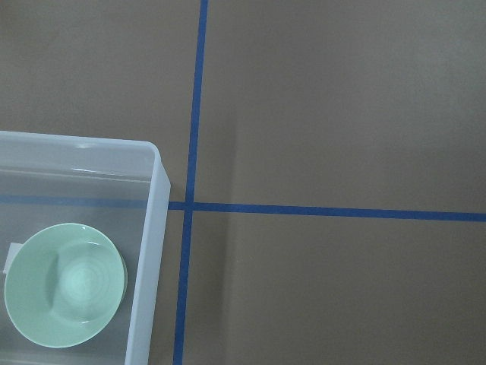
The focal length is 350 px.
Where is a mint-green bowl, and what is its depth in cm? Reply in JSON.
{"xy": [66, 279], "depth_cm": 39.4}
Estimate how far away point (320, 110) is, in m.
0.438
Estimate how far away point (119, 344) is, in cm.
37.8
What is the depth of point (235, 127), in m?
0.433
